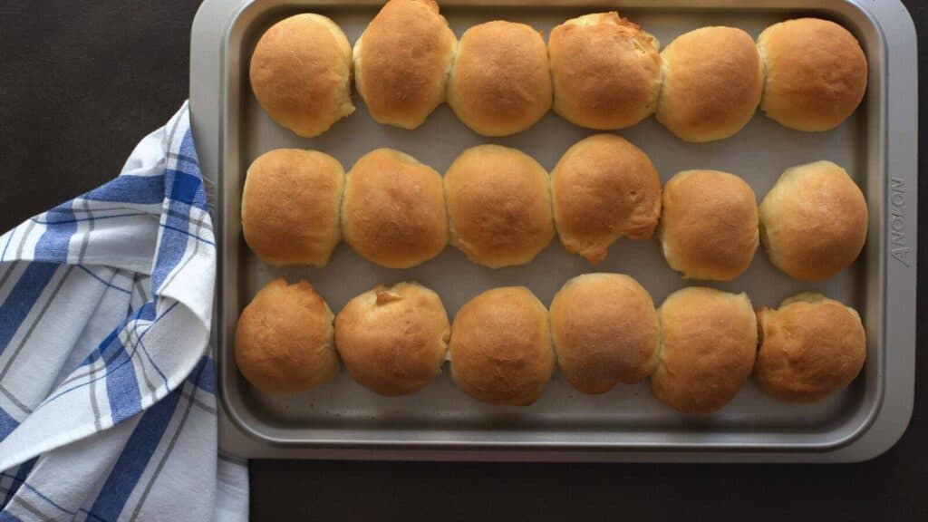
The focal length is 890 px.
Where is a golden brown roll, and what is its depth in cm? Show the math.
Location: (604, 195)
Edge pixels: (584, 256), (623, 139)
Size in the image = √((623 - 584)² + (256 - 139)²) = 123 px
True size ≈ 7.4 cm
Distance from the camera = focal length · true size / size in the image = 890 · 7.4 / 123 = 53.5 cm
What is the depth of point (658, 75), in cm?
54.1
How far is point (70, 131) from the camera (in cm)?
59.3
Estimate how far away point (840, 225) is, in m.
0.530
